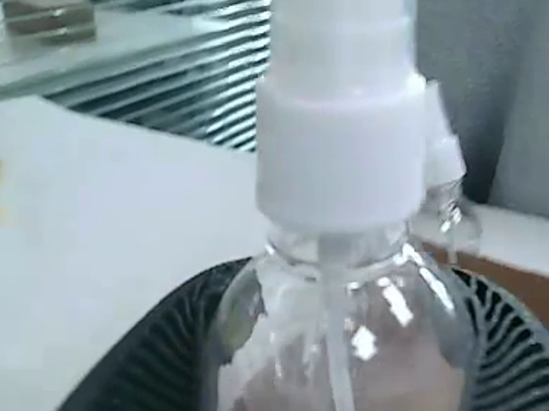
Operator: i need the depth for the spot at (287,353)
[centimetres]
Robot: Approximately 9.1 centimetres.
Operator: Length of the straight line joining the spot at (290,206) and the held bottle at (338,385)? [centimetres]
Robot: Approximately 2.5 centimetres.
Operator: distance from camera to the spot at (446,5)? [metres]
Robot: Approximately 0.448 metres.
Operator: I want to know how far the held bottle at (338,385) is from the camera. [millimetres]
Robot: Approximately 89 millimetres.
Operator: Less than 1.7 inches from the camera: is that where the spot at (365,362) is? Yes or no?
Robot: No.
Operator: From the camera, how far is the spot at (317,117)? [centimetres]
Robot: Approximately 8.0 centimetres.
